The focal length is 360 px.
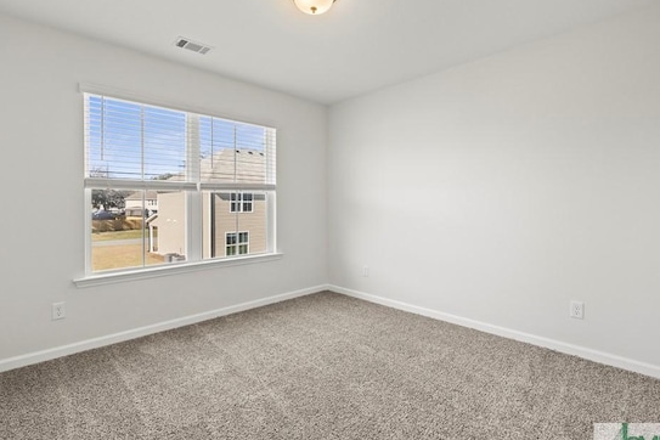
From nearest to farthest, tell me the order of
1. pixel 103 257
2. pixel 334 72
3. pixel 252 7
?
pixel 252 7
pixel 103 257
pixel 334 72

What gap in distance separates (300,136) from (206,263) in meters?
1.94

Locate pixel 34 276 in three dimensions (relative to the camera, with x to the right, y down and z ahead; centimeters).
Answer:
(-219, 42, 267)

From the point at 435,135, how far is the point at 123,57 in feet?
9.73

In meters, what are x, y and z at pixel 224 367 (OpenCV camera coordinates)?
(-0.77, 1.08, 2.63)

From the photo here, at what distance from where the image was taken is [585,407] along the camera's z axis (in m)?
2.10

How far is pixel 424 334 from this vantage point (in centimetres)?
327

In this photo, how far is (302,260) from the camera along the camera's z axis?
181 inches

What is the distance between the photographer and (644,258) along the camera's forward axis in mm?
2501

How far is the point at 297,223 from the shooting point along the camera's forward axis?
453 centimetres

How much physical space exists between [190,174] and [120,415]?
7.17 ft

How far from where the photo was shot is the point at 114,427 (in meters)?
1.93

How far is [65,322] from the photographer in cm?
281

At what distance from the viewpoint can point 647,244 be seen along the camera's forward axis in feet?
8.16

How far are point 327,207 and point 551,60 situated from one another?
115 inches

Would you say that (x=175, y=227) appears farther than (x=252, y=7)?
Yes

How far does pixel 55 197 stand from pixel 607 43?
4.27 metres

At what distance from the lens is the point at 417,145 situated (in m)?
3.84

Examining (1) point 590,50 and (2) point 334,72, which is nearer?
(1) point 590,50

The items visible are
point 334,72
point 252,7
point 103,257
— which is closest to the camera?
point 252,7

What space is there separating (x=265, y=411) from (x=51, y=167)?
2.40 metres

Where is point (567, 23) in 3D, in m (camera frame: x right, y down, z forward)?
(1.76, -1.46, 2.65)

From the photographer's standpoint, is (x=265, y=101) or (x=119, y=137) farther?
(x=265, y=101)
